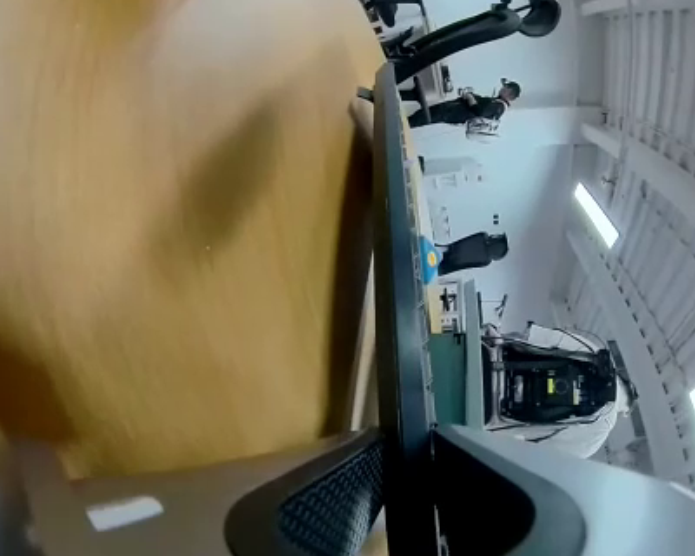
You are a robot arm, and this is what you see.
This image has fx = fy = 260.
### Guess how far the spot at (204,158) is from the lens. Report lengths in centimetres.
About 10.2 centimetres.

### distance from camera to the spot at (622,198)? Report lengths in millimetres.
Around 2084 millimetres.

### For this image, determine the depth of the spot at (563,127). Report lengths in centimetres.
The spot at (563,127) sits about 267.2 centimetres away.

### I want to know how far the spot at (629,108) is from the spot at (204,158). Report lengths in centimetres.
408.7 centimetres

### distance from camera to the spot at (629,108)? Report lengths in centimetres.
Its depth is about 165.9 centimetres.

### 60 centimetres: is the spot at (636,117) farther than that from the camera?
Yep.

